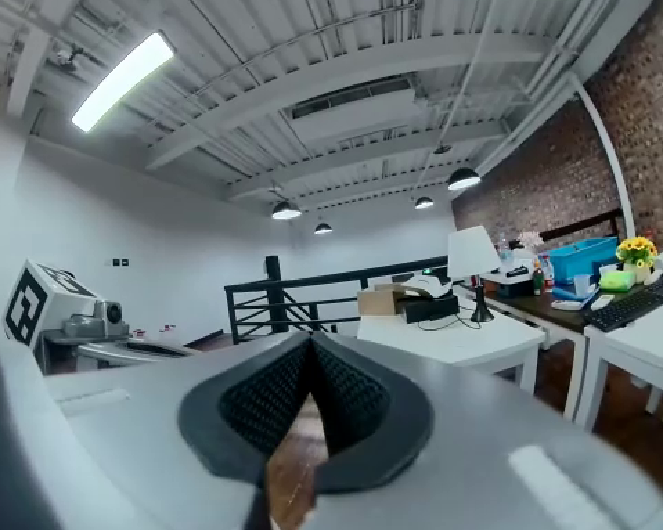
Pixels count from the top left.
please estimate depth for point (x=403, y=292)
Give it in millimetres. 1094
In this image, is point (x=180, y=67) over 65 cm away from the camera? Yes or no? Yes
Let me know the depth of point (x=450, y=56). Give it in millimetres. 1185
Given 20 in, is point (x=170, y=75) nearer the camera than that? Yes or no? No
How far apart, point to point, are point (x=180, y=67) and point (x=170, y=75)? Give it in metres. 0.161
